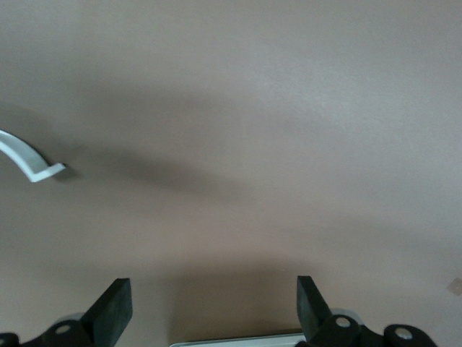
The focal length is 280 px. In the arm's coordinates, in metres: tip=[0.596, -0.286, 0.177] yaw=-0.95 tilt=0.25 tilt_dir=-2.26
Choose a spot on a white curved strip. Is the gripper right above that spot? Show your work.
White curved strip: pixel (31, 163)
Spot straight below the gripper: (214, 179)
Offset right in the picture ~ -0.196 m
Offset up in the picture ~ 0.035 m
Picture right, in the arm's axes = (cos(yaw), sin(yaw)) = (cos(-0.95), sin(-0.95)) = (0.582, -0.813)
Picture up, in the arm's axes = (-sin(yaw), cos(yaw)) = (0.813, 0.582)
Move = offset right * picture right + offset up * picture up = -0.196 * (0.582, -0.813) + 0.035 * (0.813, 0.582) = (-0.086, 0.180) m
Goal = tip + move = (0.596, -0.286) + (-0.086, 0.180) = (0.510, -0.106) m
Length of the move = sqrt((-0.086)**2 + 0.180**2) = 0.199 m
Lined up (within 0.02 m)? 0.199 >= 0.02, so no
